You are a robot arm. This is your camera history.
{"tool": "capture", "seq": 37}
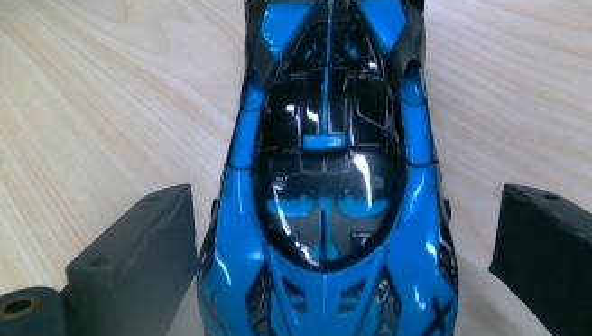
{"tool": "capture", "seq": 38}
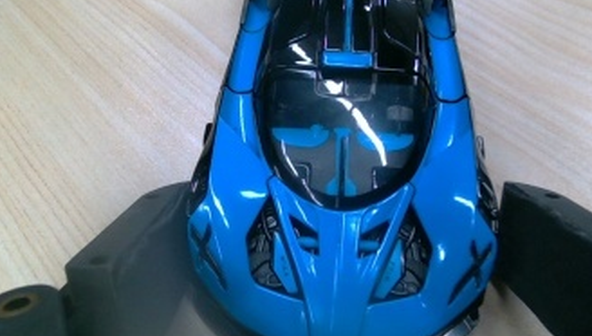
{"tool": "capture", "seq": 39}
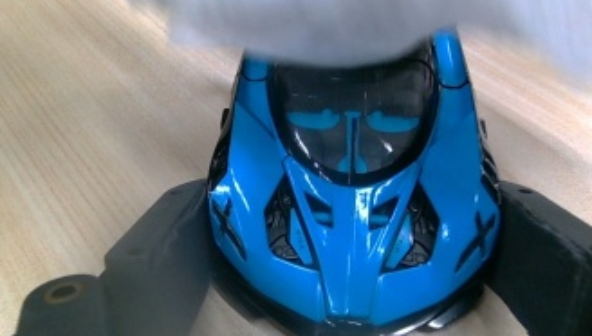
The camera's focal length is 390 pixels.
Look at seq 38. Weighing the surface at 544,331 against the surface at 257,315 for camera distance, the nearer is the surface at 257,315.
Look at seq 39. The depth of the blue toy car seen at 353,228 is three inches.
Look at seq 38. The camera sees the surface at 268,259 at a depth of three inches.
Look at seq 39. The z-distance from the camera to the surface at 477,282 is three inches.
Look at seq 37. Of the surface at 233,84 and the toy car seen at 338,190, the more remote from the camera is the surface at 233,84.
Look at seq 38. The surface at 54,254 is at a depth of four inches.
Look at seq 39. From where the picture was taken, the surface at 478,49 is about six inches away.
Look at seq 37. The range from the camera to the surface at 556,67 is six inches.
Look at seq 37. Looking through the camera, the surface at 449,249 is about four inches away.
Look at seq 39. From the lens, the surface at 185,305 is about three inches away.
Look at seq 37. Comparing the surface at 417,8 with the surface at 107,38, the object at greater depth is the surface at 107,38.
